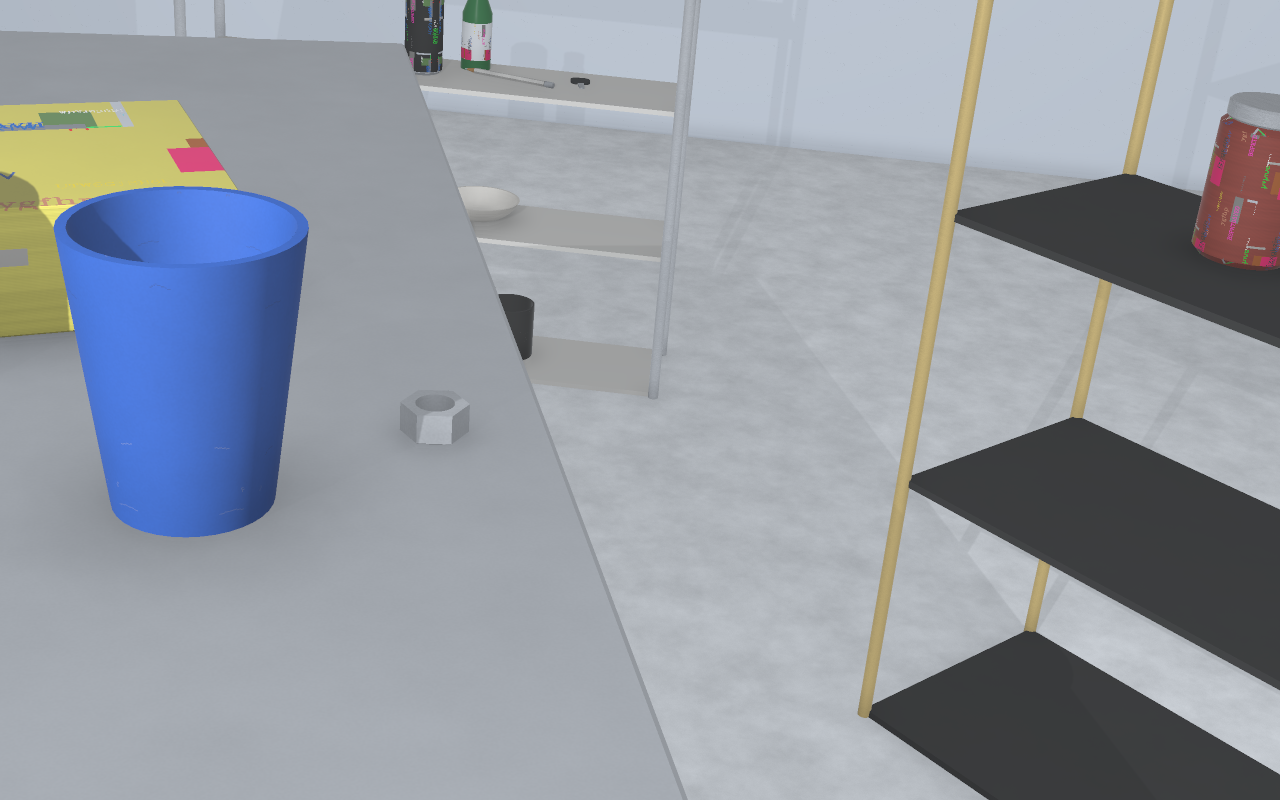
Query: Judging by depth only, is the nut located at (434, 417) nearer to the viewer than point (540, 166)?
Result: Yes
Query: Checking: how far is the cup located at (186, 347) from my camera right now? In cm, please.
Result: From the viewpoint of this photo, the cup located at (186, 347) is 42.1 centimeters away.
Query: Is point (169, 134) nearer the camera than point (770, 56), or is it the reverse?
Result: Of the two, point (169, 134) and point (770, 56), the one nearest the camera is point (169, 134).
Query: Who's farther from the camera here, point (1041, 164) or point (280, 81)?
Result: As for point (1041, 164) and point (280, 81), the farther away is point (1041, 164).
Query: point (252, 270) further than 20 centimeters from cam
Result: Yes
